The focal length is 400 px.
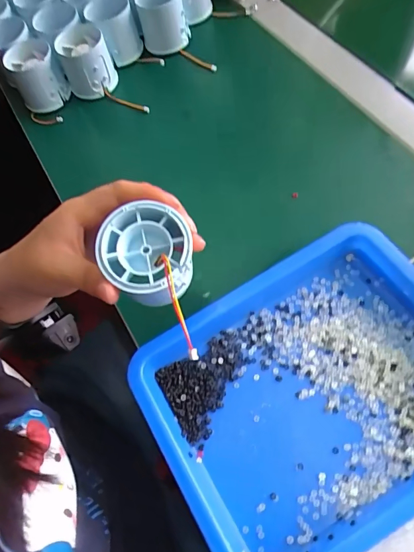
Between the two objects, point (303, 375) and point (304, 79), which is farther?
point (304, 79)

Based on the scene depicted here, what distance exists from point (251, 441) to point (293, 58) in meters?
0.388

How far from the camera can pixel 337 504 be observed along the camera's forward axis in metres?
0.254

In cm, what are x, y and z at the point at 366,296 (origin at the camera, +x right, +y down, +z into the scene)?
(12.3, 1.6, 31.2)

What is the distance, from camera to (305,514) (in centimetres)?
25.5

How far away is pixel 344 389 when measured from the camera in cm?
28.4

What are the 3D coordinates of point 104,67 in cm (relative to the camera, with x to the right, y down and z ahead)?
(-11.1, -22.4, 42.9)

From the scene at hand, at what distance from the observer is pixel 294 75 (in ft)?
1.415

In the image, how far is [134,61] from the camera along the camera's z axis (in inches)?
18.12

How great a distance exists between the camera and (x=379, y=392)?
0.280m

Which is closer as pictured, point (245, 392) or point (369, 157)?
point (245, 392)

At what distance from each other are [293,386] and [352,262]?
4.40 inches

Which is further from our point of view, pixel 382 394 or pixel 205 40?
pixel 205 40

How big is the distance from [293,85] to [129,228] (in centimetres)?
30.0

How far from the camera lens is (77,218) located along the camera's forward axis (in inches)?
9.84

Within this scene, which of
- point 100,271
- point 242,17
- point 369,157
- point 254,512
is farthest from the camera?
point 242,17

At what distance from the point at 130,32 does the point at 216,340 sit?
371 millimetres

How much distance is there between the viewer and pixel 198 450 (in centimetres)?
27.6

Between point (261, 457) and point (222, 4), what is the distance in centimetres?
52.1

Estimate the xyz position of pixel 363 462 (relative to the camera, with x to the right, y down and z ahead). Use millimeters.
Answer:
(103, 123, 263)

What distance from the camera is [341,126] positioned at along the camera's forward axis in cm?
42.8

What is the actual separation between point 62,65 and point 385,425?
45.8 cm

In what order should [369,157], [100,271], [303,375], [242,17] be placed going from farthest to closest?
[242,17], [369,157], [303,375], [100,271]
